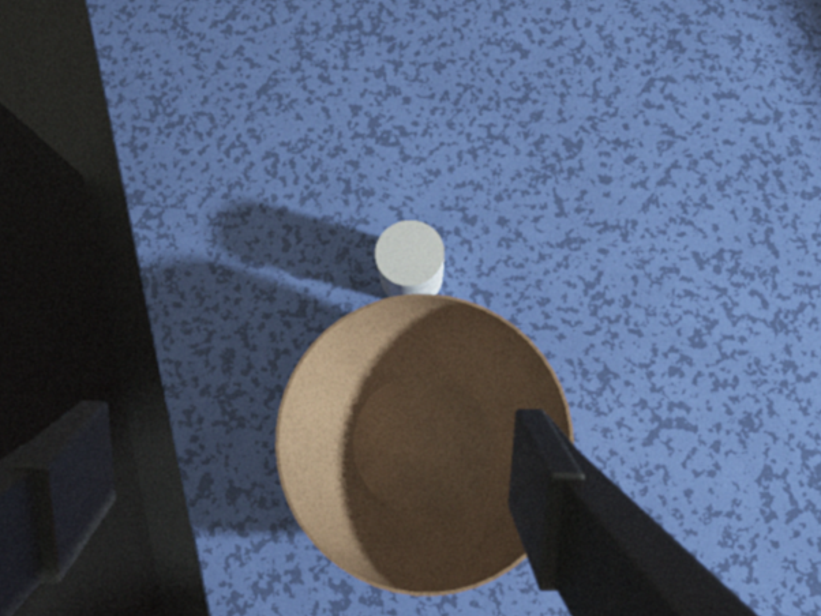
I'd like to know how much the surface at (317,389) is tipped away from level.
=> 61 degrees
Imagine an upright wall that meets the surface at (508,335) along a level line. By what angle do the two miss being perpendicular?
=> 75 degrees
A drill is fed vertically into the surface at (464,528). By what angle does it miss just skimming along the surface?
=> 41 degrees
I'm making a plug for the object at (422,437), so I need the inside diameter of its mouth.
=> 15.4 cm
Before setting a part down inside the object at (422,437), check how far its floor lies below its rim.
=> 6.0 cm
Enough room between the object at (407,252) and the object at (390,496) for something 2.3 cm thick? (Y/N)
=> N
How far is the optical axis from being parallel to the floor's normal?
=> 14 degrees
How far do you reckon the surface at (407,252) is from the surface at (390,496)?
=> 14.7 cm
